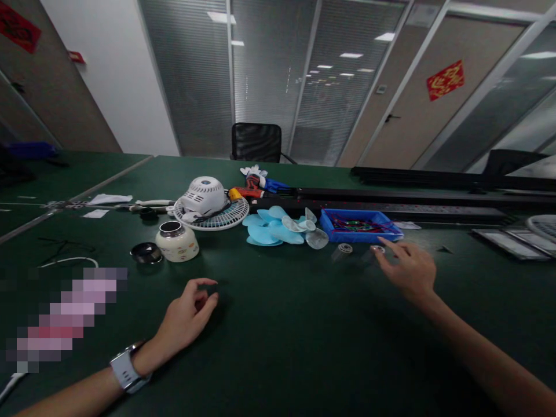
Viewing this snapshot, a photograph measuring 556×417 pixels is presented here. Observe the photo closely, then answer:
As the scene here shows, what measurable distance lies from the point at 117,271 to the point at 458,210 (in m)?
1.014

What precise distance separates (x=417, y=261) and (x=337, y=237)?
191mm

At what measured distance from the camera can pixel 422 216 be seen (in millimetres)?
641

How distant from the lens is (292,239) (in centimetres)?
45.5

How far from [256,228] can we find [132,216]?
0.380 meters

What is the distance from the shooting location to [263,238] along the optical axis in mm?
452

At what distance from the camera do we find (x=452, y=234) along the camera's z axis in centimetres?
60.7

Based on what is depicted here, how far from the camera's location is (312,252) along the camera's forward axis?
472mm

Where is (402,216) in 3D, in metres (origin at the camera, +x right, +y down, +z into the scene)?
(0.411, 0.035, 0.628)

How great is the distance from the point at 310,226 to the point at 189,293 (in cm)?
33.1

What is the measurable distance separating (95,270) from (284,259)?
0.371m

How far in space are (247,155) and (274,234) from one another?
4.554 feet

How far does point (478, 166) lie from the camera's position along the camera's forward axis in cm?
311.6

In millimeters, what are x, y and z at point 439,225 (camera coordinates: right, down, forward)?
(545, 78, 643)

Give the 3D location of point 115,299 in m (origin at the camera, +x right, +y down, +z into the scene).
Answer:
(-0.307, 0.229, 0.324)

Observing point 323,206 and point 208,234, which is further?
point 323,206

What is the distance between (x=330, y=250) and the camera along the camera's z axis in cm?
48.7

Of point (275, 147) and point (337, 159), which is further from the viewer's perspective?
point (337, 159)

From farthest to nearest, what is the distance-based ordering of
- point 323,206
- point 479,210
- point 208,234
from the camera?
point 479,210 → point 323,206 → point 208,234

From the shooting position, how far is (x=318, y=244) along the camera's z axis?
49.3cm

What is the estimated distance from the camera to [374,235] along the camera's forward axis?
19.96 inches

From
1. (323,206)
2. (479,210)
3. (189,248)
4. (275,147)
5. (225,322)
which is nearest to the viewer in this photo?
(225,322)

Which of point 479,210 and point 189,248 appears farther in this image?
point 479,210
